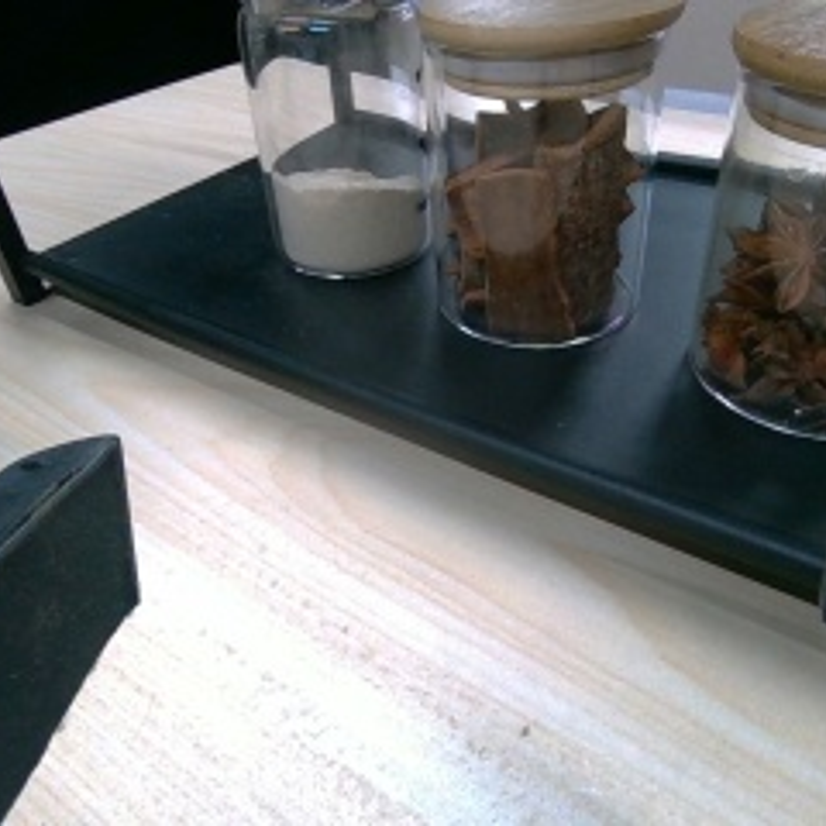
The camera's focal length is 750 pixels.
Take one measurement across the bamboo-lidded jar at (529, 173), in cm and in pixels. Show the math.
Actual size ≈ 5.7 cm
Edge pixels: (435, 173), (645, 173)
Apparent size = 645 - 435 = 210 px
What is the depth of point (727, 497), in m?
0.171
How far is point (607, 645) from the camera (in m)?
0.153
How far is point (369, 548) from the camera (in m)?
0.177
